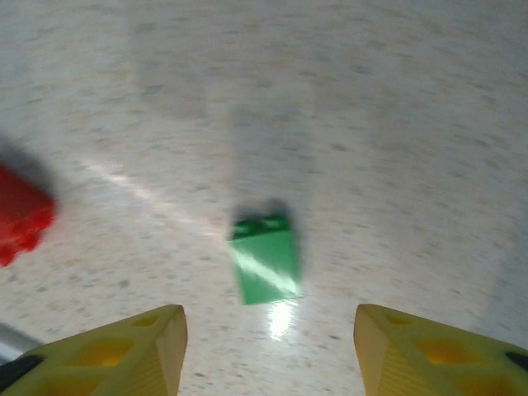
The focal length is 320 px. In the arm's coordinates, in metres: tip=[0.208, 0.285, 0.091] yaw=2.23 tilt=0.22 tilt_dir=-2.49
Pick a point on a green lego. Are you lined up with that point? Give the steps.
Green lego: pixel (266, 260)
Where the gripper would land: (268, 241)
Error right in the picture ≈ -0.002 m
Error up in the picture ≈ -0.010 m
Picture right, in the arm's axes = (cos(yaw), sin(yaw)) = (cos(2.23), sin(2.23)) = (-0.612, 0.790)
Picture up, in the arm's axes = (-sin(yaw), cos(yaw)) = (-0.790, -0.612)
Move = error right * picture right + error up * picture up = -0.002 * (-0.612, 0.790) + (-0.010) * (-0.790, -0.612) = (0.009, 0.005) m
Goal = tip + move = (0.208, 0.285) + (0.009, 0.005) = (0.217, 0.290) m
Distance to move = sqrt(0.009^2 + 0.005^2) = 0.010 m
Lined up (within 0.02 m)? 0.010 < 0.02, so yes
